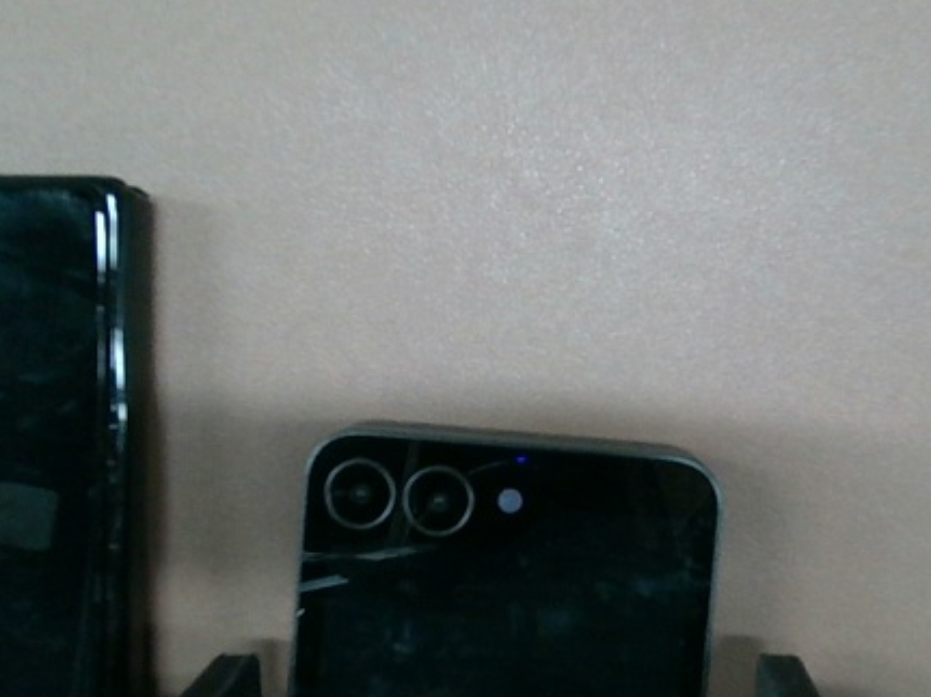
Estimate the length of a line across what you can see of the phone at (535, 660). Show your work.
Real size ~ 6.8 cm
Edge pixels: (295, 642), (704, 673)
Apparent size = sqrt((704 - 295)**2 + (673 - 642)**2) = 410 px
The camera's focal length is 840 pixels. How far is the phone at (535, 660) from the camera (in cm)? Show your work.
Distance = focal length * real size / apparent size = 840 * 6.8 / 410 = 13.9 cm
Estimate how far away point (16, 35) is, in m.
0.152
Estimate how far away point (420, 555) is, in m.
0.138
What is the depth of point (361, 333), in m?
0.155
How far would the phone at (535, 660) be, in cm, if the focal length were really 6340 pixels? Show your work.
Distance = focal length * real size / apparent size = 6340 * 6.8 / 410 = 105.2 cm
